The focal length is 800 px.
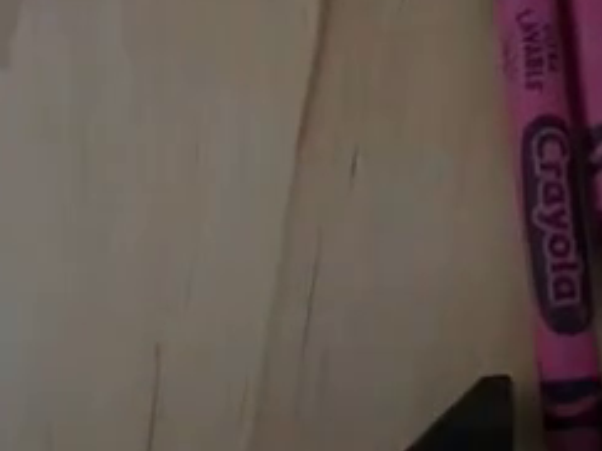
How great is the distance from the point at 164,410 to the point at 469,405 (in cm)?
4.3

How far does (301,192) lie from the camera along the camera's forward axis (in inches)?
4.42

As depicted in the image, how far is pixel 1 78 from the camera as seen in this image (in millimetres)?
127

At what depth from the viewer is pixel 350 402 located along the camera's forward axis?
4.19 inches

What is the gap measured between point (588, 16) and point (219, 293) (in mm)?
61

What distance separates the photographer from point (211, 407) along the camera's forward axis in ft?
0.366

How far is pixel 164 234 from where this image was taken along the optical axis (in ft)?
0.384

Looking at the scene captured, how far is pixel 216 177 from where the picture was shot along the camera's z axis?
0.116 metres

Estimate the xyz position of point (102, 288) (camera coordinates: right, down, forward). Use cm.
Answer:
(-2.6, 0.9, 11.8)

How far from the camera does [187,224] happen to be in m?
0.116

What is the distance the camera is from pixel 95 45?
12.4cm

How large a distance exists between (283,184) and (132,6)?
0.034 m

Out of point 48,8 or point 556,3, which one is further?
point 48,8

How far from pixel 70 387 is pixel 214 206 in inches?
1.23

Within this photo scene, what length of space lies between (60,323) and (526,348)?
6.4cm

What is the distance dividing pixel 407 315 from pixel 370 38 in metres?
0.038

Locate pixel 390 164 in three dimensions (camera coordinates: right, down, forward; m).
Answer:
(0.012, -0.008, 0.109)

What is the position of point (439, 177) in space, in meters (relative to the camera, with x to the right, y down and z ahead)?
(0.018, -0.007, 0.107)

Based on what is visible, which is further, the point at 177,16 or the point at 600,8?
the point at 177,16

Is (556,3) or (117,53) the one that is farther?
(117,53)

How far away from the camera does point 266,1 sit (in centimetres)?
11.7
